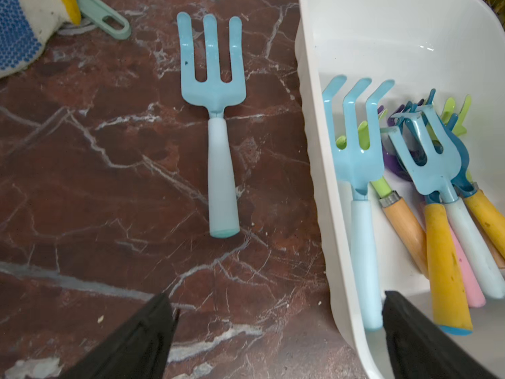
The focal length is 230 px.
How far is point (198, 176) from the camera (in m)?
0.215
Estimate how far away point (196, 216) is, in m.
0.205
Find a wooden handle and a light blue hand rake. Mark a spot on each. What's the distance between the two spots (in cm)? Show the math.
Wooden handle: pixel (404, 222), depth ≈ 22.6 cm
Light blue hand rake: pixel (214, 94), depth ≈ 22.9 cm
Offset across the image ≈ 22.6 cm
Depth offset = 22.9 - 22.6 = 0.3 cm
Total distance = √(offset across the image² + depth offset²) = √(22.6² + 0.3²) = 22.6 cm
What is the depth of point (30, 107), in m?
0.199
